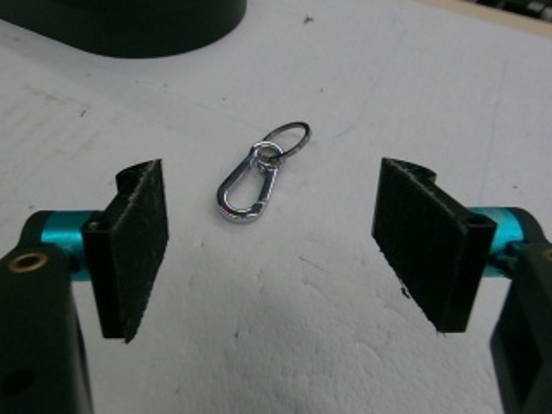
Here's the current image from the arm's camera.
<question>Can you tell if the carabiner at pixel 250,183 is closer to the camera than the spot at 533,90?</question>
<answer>Yes.</answer>
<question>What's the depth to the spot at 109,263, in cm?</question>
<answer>About 7.0 centimeters.</answer>
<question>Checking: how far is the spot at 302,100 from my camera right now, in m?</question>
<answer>About 0.224 meters.</answer>
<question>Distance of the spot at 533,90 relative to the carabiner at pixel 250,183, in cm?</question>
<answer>About 19.7 centimeters.</answer>
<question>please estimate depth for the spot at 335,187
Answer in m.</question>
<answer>About 0.186 meters.</answer>
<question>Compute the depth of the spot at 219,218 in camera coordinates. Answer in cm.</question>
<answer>About 16.8 centimeters.</answer>
